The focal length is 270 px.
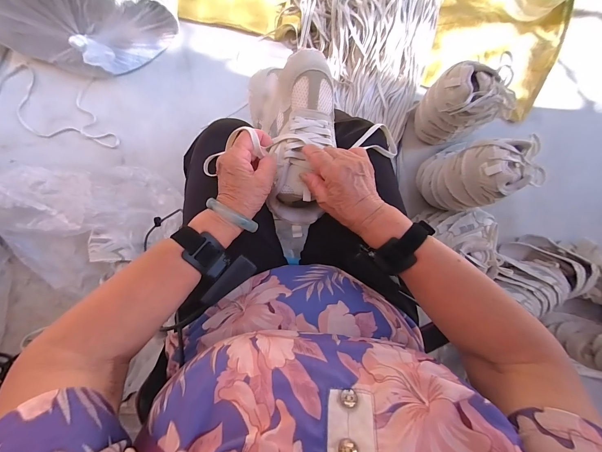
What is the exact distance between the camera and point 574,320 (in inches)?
33.47

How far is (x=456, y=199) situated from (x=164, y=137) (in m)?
0.77

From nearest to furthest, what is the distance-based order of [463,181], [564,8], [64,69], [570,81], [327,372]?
[327,372]
[463,181]
[64,69]
[564,8]
[570,81]

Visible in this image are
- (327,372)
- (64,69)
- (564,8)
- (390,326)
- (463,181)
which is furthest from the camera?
(564,8)

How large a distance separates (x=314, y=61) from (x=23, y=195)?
71.1 cm

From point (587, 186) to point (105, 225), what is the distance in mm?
1422

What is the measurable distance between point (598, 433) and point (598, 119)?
3.939 feet

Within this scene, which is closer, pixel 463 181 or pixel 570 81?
pixel 463 181

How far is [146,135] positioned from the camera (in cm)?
74.2

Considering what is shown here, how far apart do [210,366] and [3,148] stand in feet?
2.99

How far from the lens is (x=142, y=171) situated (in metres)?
0.69

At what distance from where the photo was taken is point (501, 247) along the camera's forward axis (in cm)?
90.1

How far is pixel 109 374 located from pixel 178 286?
0.09 metres

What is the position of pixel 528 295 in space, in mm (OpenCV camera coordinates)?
(629, 194, 751)

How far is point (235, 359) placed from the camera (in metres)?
0.21

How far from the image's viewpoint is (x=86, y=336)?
22.2 centimetres

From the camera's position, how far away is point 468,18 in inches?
32.81

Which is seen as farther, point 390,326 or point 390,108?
point 390,108

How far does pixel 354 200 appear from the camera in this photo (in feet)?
1.02

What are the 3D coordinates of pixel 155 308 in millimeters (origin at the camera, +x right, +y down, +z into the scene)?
(-142, 80, 264)

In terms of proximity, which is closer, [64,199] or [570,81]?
[64,199]

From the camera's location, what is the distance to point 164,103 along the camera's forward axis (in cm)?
74.7

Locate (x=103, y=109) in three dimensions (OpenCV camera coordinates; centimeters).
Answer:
(-52.0, -30.7, 71.5)
